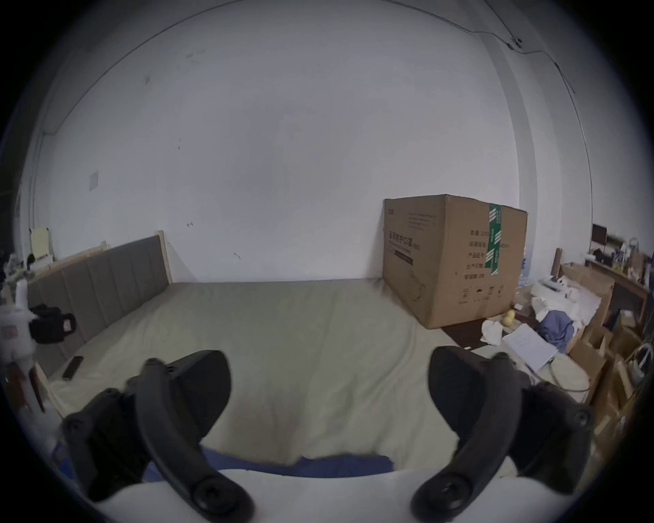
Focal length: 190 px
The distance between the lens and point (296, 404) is 37.1 cm.
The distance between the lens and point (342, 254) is 119.4 cm.
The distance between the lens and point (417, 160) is 105.2 cm.
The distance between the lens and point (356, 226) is 115.3 cm.
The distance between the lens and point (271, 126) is 94.7 cm.
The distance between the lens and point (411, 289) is 80.2 cm.
